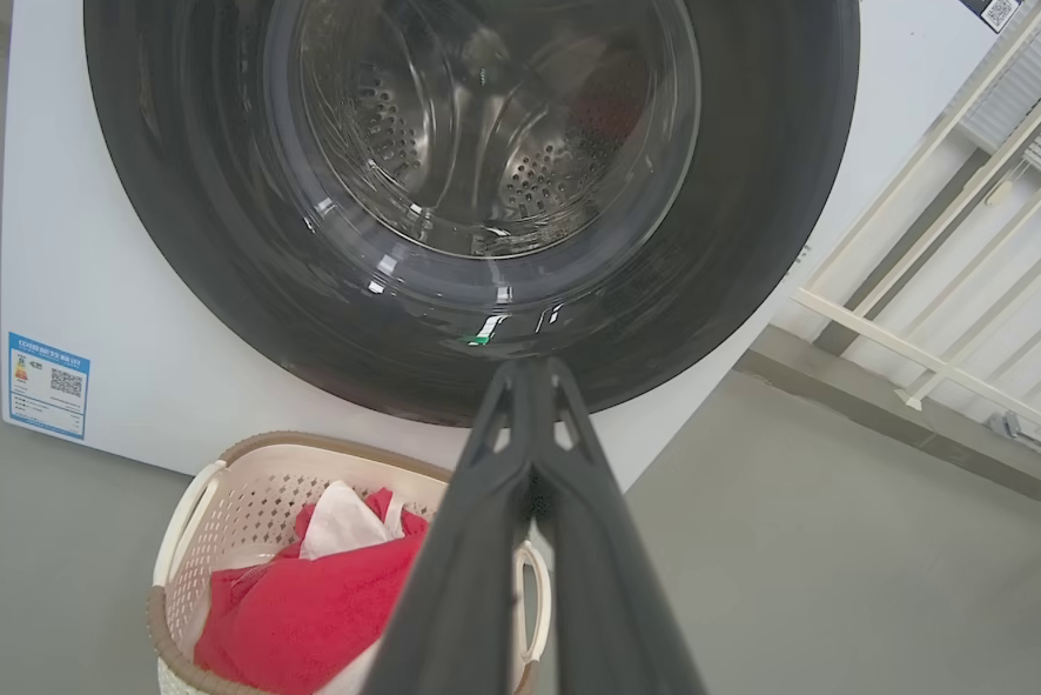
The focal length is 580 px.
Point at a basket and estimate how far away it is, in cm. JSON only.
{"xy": [273, 473], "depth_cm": 50.6}
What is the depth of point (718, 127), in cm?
39.8
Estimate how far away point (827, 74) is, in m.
0.352
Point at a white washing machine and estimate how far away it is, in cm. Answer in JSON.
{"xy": [376, 149], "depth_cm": 43.3}
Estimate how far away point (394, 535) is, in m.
0.520
